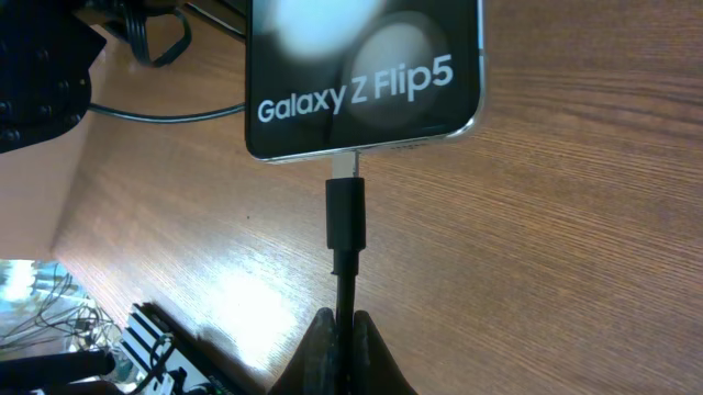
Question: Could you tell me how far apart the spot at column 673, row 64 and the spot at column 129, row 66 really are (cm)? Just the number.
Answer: 75.3

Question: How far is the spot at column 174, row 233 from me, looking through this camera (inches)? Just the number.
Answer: 18.7

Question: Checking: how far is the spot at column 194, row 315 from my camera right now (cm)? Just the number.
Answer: 42.4

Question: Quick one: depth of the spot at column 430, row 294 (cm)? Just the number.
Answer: 28.3

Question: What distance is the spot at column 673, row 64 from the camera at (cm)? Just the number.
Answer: 22.8

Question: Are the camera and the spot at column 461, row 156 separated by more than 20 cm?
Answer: Yes

